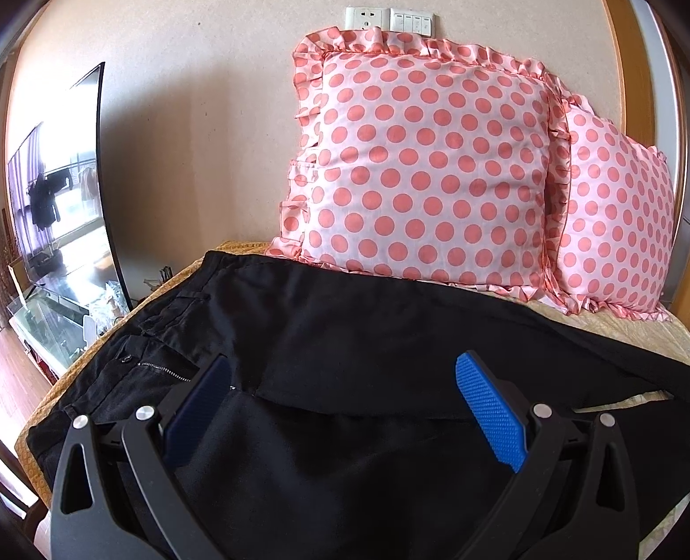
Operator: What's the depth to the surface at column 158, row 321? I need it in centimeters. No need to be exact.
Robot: 26 centimeters
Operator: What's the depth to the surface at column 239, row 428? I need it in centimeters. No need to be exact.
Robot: 17 centimeters
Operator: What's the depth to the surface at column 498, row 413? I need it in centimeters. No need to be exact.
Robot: 7 centimeters
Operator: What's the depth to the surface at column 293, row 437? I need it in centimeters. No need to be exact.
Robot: 17 centimeters
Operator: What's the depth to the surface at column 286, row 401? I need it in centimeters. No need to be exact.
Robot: 20 centimeters
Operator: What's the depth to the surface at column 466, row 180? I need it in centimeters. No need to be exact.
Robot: 35 centimeters
